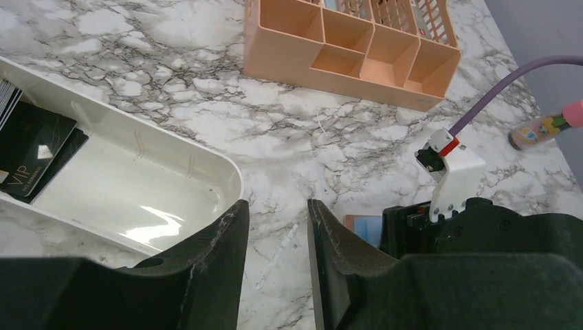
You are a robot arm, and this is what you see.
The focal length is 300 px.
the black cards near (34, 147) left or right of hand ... left
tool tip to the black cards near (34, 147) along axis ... 117 mm
